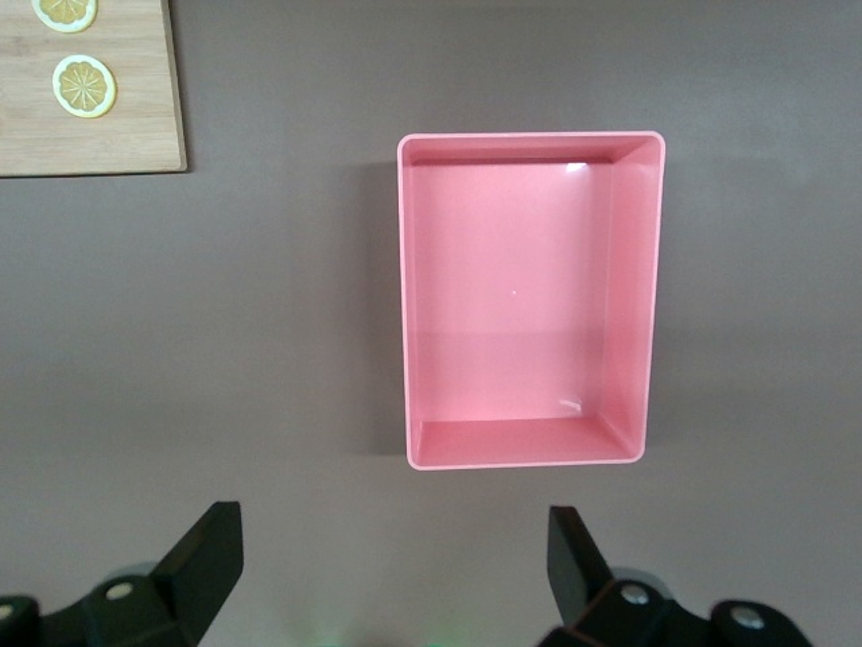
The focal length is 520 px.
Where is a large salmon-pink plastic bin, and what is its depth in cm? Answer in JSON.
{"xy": [531, 228], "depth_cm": 57.6}
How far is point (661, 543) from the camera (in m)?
0.658
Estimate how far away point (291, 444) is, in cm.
62.0
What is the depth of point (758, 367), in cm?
61.4
